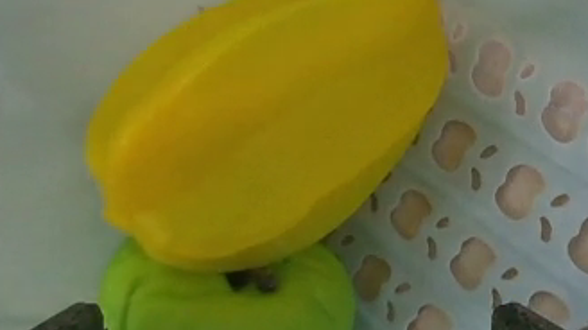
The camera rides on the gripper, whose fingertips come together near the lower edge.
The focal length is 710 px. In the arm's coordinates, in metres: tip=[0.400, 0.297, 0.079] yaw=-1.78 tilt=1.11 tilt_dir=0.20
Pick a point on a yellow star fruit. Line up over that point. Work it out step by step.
Yellow star fruit: pixel (271, 112)
Where the gripper would land: (421, 315)
Error right in the picture ≈ -0.002 m
Error up in the picture ≈ 0.044 m
Picture right, in the arm's axes = (cos(yaw), sin(yaw)) = (cos(-1.78), sin(-1.78)) = (-0.208, -0.978)
Picture up, in the arm's axes = (-sin(yaw), cos(yaw)) = (0.978, -0.208)
Move = error right × picture right + error up × picture up = -0.002 × (-0.208, -0.978) + 0.044 × (0.978, -0.208) = (0.043, -0.007) m
New position = tip + move = (0.400, 0.297) + (0.043, -0.007) = (0.443, 0.290) m
Distance to move = √(0.043² + (-0.007)²) = 0.044 m
Already lined up (within 0.02 m)? 0.044 ≥ 0.02, so no
